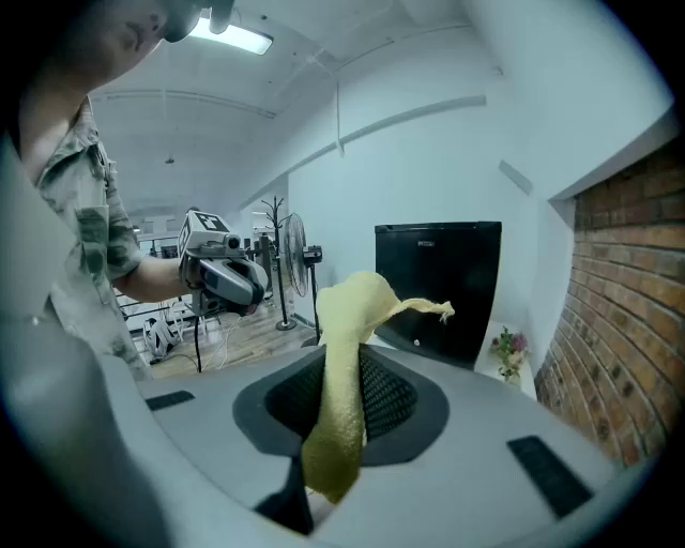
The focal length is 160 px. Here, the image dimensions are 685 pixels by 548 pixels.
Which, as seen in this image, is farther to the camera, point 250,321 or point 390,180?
point 250,321

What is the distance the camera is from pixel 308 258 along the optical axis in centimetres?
147.3

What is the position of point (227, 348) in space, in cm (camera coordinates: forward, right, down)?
(160.7, -143.5, 98.6)

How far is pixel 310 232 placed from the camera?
6.160 feet

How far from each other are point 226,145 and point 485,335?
15.716 ft

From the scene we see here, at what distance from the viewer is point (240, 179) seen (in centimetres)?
335.2

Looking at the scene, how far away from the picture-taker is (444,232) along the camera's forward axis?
43.9cm

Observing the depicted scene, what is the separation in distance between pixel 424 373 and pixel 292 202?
7.783ft

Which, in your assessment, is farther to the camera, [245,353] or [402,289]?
[245,353]

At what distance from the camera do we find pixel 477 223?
1.212ft

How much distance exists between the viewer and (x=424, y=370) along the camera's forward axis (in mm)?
64

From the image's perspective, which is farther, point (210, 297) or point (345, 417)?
point (210, 297)

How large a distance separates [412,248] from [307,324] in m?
2.047

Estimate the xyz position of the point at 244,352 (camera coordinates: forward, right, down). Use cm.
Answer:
(156.5, -115.2, 97.6)

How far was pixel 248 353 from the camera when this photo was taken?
1551mm

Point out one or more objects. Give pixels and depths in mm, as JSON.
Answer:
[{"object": "cloth", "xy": [344, 384], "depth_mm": 94}]

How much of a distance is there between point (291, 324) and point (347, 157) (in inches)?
87.41

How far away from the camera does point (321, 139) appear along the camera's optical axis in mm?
1513
